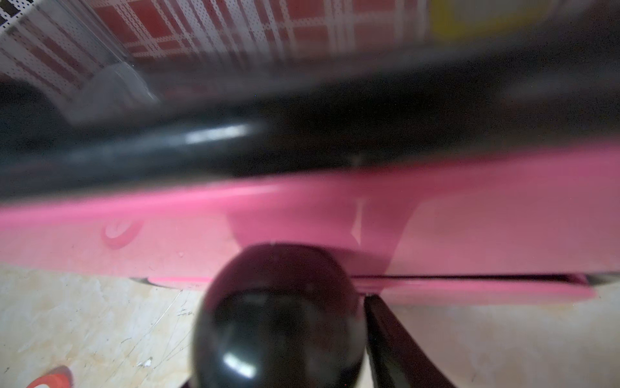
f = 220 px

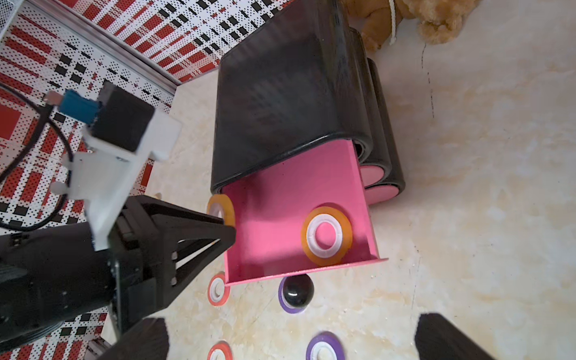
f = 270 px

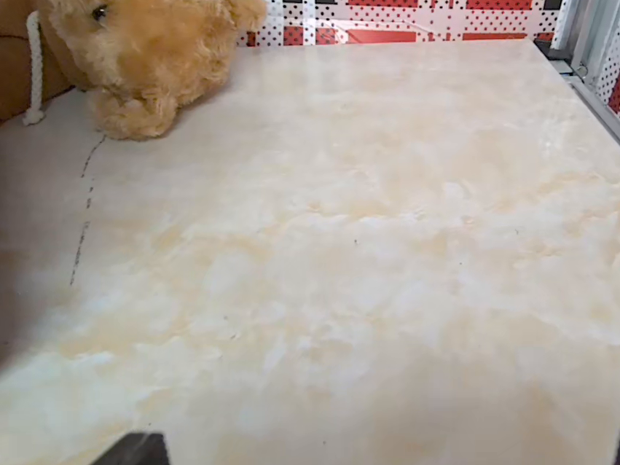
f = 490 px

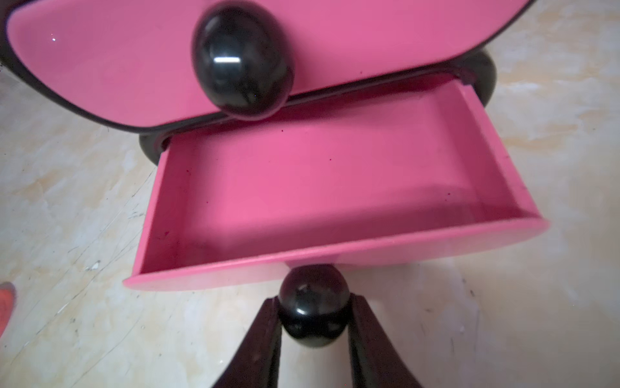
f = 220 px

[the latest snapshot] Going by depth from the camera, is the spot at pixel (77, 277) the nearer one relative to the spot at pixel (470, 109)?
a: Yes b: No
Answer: b
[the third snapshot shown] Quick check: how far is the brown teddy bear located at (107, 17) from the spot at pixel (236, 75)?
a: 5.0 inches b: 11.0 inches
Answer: a
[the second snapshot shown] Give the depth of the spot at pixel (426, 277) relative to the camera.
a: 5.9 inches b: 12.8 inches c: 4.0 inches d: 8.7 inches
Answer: b
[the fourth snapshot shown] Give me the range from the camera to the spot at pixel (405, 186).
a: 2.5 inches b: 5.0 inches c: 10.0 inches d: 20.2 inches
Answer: b
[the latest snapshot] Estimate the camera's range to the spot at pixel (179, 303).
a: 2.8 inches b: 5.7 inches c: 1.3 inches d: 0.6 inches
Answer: b
